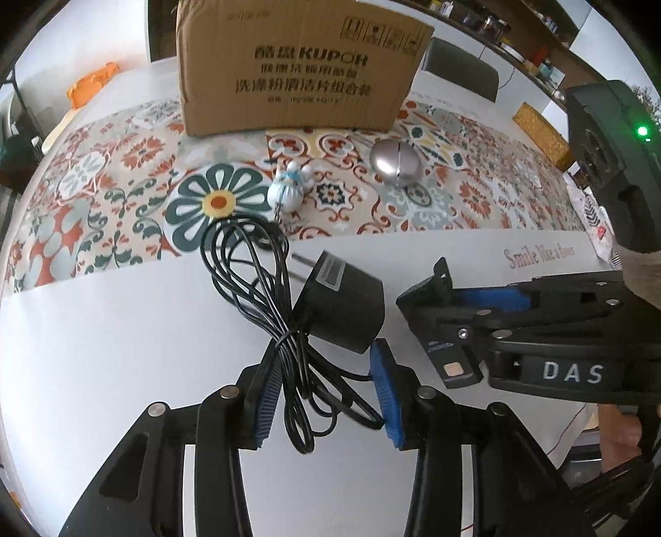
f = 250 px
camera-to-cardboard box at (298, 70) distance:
16.7 cm.
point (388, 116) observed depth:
24.2 cm.
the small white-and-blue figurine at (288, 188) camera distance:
16.4 cm.
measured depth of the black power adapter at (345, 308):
11.3 cm.
